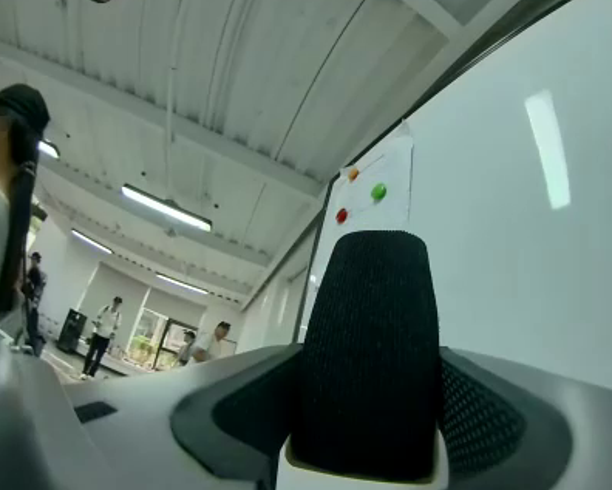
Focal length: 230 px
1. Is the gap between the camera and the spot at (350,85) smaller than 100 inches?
Yes.
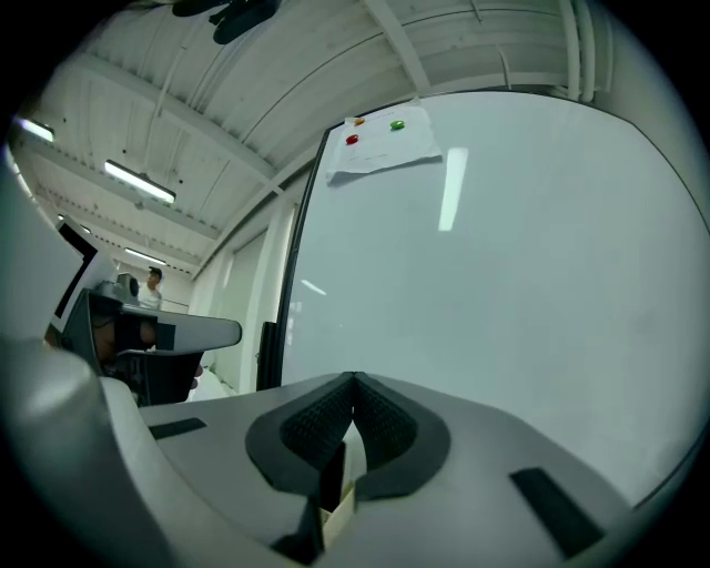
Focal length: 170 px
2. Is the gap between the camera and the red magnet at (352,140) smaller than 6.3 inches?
No.
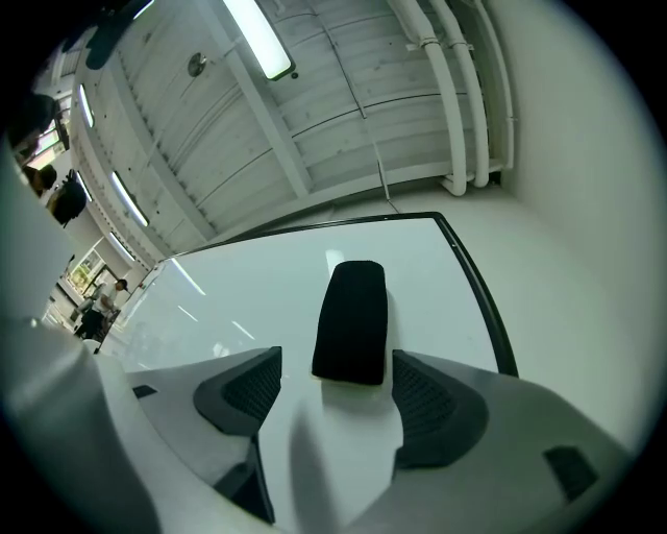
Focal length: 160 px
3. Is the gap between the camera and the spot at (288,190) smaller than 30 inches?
No.
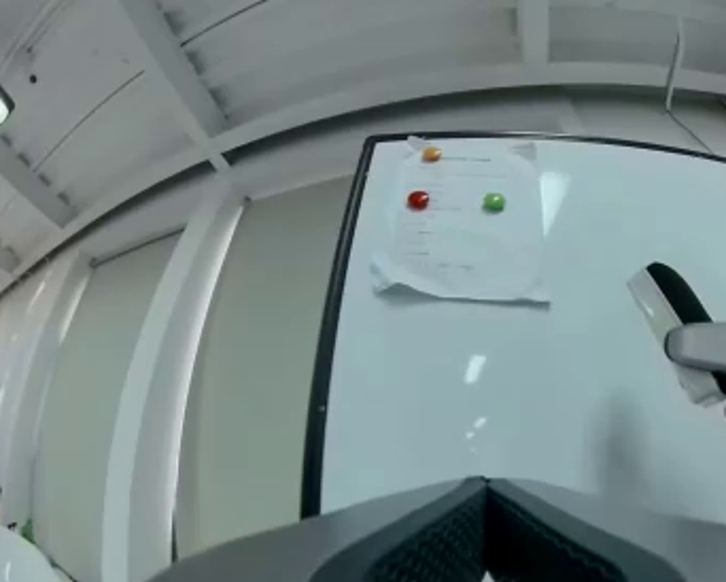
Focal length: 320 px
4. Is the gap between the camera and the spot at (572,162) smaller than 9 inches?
No.
